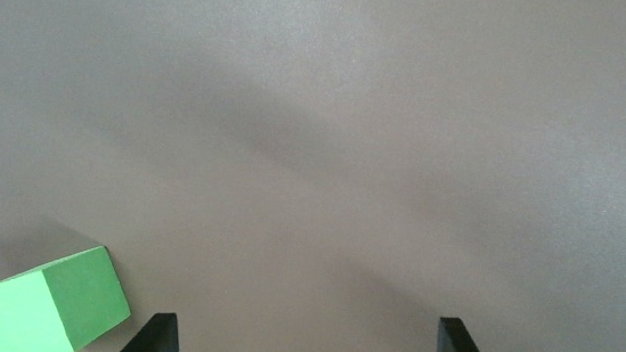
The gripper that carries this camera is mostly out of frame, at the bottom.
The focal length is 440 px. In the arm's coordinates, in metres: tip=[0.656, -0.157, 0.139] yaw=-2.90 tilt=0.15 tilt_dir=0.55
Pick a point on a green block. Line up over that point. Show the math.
Green block: pixel (45, 312)
Spot straight below the gripper: (351, 233)
Gap right in the picture ≈ -0.196 m
Gap up in the picture ≈ -0.041 m
Picture right, in the arm's axes = (cos(yaw), sin(yaw)) = (cos(-2.90), sin(-2.90)) = (-0.971, -0.239)
Picture up, in the arm's axes = (-sin(yaw), cos(yaw)) = (0.239, -0.971)
Move = gap right × picture right + gap up × picture up = -0.196 × (-0.971, -0.239) + (-0.041) × (0.239, -0.971) = (0.181, 0.087) m
New position = tip + move = (0.656, -0.157) + (0.181, 0.087) = (0.837, -0.070) m
Distance to move = √(0.181² + 0.087²) = 0.201 m
Lined up before the move (within 0.02 m)? 0.201 ≥ 0.02, so no
